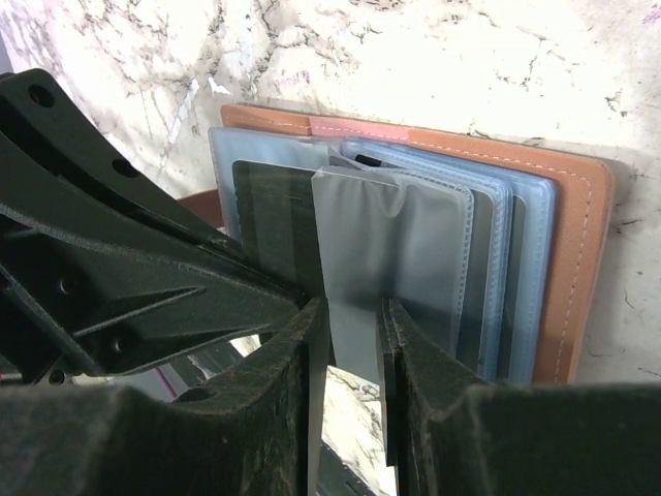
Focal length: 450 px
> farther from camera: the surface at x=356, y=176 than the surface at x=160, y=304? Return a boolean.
False
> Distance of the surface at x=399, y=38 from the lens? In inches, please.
4.9 in.
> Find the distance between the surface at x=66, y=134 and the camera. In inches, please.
6.2 in.
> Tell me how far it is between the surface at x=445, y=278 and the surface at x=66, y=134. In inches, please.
5.2 in.
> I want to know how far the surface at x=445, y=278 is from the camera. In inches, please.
4.8 in.
